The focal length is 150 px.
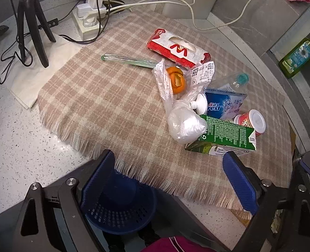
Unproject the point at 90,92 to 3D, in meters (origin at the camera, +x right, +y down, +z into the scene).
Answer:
(-0.112, -0.054, 0.230)

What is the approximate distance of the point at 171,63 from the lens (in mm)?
308

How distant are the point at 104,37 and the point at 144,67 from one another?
0.136 meters

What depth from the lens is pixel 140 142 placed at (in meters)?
0.221

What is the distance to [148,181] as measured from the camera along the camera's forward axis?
0.695 ft

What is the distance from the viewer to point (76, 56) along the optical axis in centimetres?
24.5

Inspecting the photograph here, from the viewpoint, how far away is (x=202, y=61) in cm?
29.8

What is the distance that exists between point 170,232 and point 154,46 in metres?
1.132

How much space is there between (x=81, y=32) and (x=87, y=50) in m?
0.060

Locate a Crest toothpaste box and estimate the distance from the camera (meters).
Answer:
(223, 104), 0.234 meters

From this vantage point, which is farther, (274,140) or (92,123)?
(274,140)

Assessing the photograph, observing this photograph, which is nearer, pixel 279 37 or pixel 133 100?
pixel 133 100

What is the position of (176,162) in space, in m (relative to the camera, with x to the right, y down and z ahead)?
(0.032, 0.057, 0.223)

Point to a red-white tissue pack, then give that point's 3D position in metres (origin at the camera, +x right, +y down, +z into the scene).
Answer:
[178,49], at (0.051, -0.169, 0.290)

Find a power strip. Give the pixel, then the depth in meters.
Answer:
(89, 33), 0.266 meters

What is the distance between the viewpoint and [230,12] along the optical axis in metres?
0.415

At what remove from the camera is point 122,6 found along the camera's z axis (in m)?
0.266

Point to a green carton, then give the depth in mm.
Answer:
[225,134], 191 mm

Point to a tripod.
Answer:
[30, 18]

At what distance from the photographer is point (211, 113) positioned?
0.230m

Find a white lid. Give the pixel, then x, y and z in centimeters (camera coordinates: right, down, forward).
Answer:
(253, 121), at (19.8, -0.4, 24.2)

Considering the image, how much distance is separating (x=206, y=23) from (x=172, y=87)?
49.5 cm

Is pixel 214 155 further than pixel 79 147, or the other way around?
pixel 214 155
